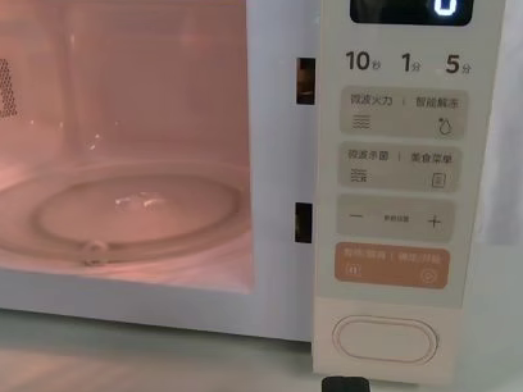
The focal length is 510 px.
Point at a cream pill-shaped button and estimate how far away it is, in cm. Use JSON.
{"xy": [387, 337], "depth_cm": 28.1}
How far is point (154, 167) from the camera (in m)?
0.551
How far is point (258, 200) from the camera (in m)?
0.264
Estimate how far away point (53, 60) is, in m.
0.535
